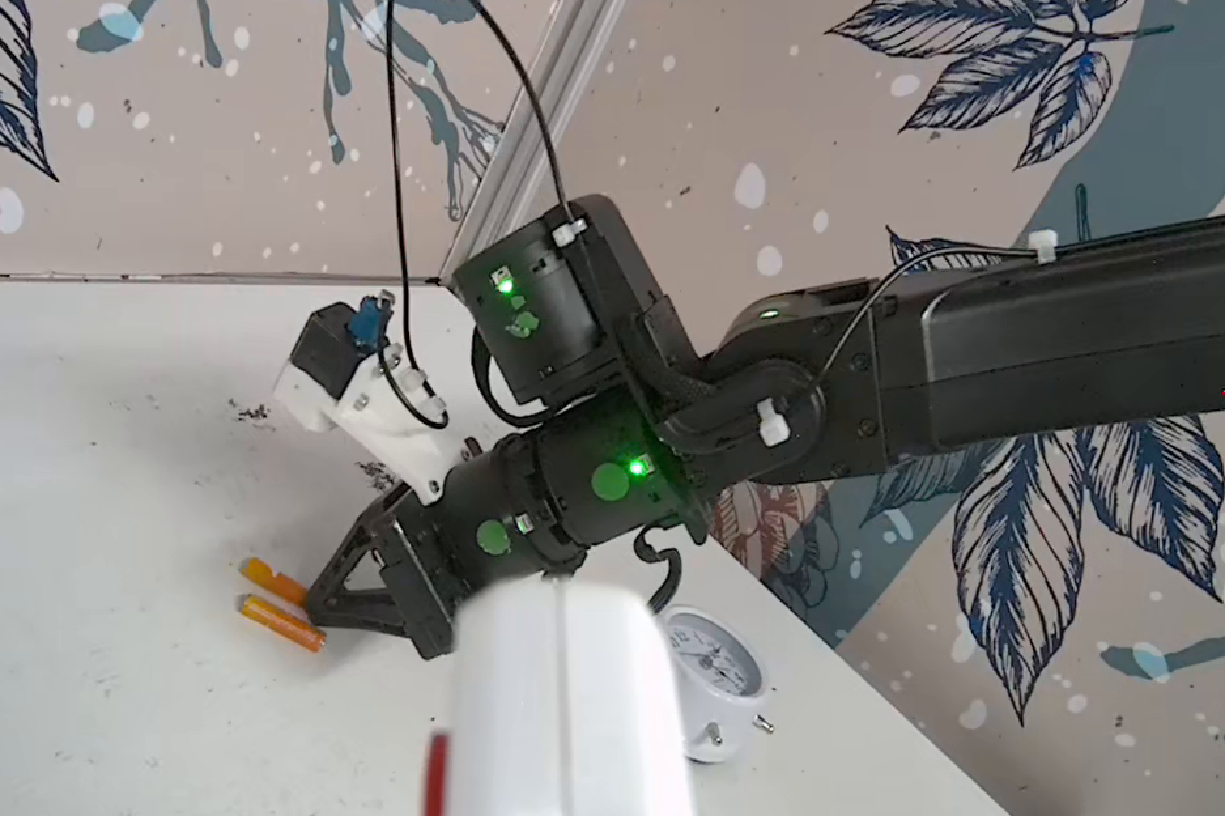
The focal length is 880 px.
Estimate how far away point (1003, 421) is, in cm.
30.2
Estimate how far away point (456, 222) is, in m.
0.901
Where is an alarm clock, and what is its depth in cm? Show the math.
Location: (724, 692)
Edge pixels: (707, 614), (734, 756)
Size in pixels = √((734 − 707)² + (756 − 614)²) = 145 px
Real size ≈ 8.5 cm
Distance = focal length × real size ÷ size in pixels = 880 × 8.5 ÷ 145 = 51.6 cm
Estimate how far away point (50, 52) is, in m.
0.534
